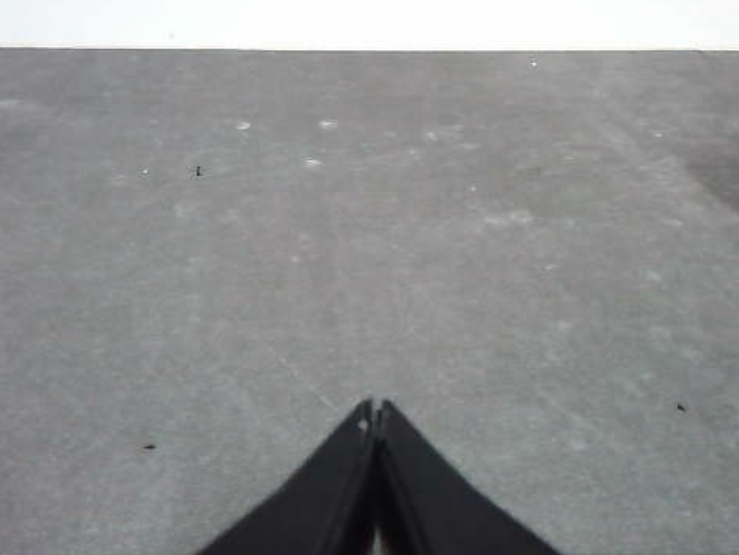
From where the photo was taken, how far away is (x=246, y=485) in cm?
25.9

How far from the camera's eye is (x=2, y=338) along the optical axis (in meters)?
0.322

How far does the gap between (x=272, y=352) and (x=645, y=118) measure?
1.353ft

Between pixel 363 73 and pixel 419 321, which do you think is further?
pixel 363 73

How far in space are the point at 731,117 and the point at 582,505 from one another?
462mm

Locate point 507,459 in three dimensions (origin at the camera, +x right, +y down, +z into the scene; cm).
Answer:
(5.3, 7.0, 27.5)

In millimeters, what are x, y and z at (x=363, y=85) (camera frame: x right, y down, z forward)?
(-5, -167, 624)

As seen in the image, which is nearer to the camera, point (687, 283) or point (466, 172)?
point (687, 283)

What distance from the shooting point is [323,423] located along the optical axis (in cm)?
28.6

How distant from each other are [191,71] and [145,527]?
18.98 inches

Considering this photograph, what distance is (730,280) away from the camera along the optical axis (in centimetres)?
38.9

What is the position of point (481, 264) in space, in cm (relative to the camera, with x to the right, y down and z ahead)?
(6.2, -0.7, 39.1)

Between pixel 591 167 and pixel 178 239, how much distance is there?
0.288 m

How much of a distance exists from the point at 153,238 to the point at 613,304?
250 mm

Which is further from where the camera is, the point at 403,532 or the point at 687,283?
the point at 687,283

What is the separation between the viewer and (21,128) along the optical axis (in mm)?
517

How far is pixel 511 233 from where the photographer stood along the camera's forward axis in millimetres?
421

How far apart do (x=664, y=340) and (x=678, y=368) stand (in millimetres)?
20

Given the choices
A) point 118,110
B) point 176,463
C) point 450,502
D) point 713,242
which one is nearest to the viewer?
point 450,502

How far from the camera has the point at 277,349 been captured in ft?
1.062

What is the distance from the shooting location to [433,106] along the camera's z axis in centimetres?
59.0

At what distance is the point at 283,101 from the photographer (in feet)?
1.922

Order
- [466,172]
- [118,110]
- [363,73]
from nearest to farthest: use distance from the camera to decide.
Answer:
1. [466,172]
2. [118,110]
3. [363,73]
